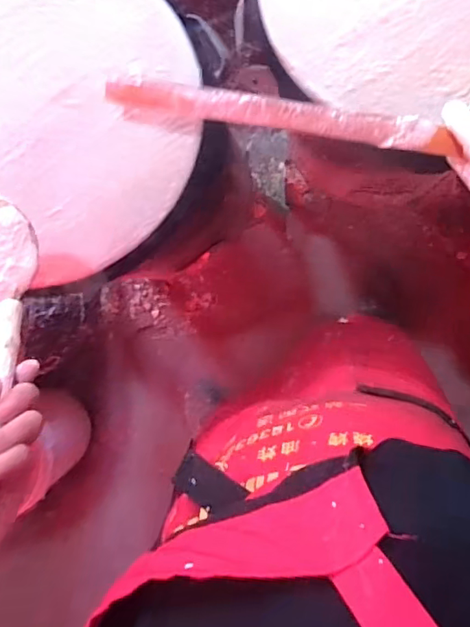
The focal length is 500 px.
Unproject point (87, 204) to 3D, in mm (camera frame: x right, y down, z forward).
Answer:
(-153, -120, 537)

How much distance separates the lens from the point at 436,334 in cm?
136.2

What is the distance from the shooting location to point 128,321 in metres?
1.40

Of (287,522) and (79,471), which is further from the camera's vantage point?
(79,471)

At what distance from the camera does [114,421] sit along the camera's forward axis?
1449 mm

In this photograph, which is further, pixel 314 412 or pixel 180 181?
pixel 180 181

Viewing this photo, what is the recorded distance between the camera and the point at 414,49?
472 millimetres

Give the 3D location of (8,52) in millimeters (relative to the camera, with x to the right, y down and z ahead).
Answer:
(-252, -297, 554)

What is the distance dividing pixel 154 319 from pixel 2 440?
1050 mm

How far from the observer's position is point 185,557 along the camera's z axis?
0.28 m

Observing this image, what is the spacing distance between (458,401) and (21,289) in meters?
1.23

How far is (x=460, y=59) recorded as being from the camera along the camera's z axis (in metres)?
0.46

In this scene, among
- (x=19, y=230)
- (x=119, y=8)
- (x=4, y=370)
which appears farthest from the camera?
(x=119, y=8)

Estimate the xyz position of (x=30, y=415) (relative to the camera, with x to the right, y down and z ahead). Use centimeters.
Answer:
(-12.9, 6.2, 35.8)

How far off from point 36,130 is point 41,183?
0.205 ft

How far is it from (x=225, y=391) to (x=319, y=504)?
110.2 centimetres

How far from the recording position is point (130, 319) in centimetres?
139.9

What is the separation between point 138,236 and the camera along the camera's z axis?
1.768 ft

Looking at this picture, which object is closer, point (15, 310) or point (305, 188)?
point (15, 310)

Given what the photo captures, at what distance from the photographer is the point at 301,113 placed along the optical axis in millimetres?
463

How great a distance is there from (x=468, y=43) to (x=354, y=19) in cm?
12.4

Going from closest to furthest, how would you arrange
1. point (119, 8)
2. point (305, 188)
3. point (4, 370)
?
point (4, 370) → point (119, 8) → point (305, 188)

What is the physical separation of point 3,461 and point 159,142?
0.34 metres
